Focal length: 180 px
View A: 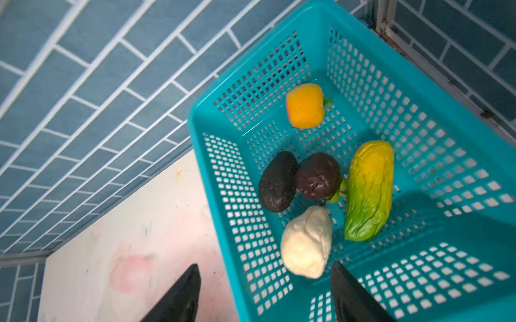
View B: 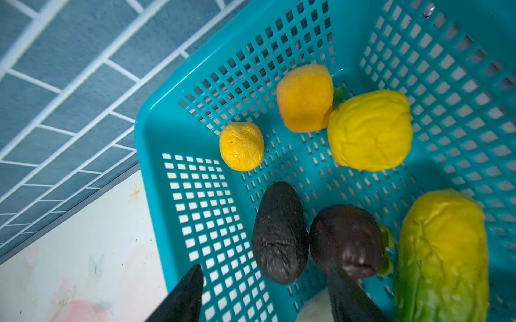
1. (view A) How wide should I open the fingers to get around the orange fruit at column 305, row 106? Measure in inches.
roughly 2.1 inches
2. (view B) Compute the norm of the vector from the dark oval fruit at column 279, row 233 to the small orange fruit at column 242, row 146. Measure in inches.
~3.7 inches
